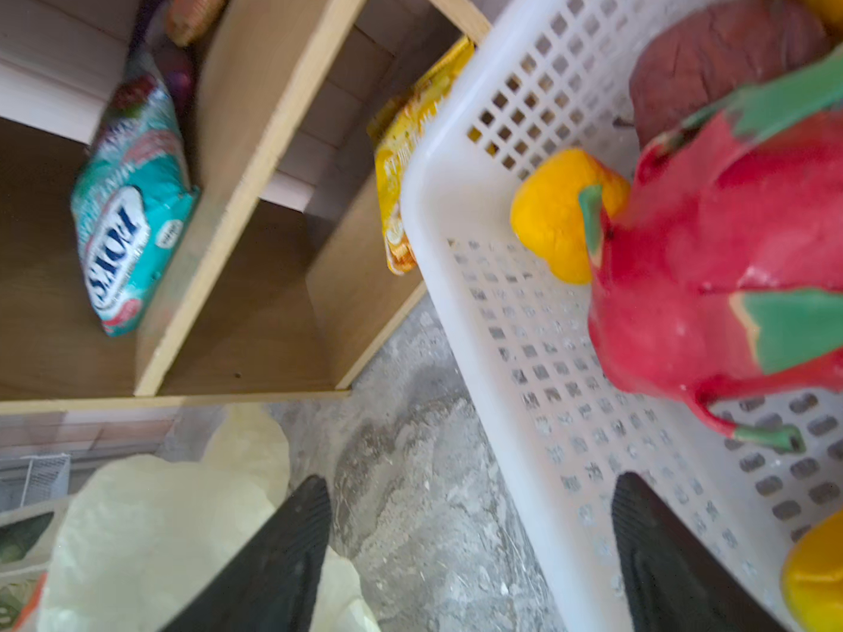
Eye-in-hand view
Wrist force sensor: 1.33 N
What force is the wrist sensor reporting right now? 1.33 N
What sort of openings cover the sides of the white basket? The sides are covered in rows of small, rounded rectangular holes.
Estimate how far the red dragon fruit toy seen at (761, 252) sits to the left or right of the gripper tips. Just about 0.086 meters right.
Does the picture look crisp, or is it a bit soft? It looks a bit soft and grainy, with the gripper fingers blurred.
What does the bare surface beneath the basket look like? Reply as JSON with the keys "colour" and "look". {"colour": "grey", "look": "mottled, like concrete"}
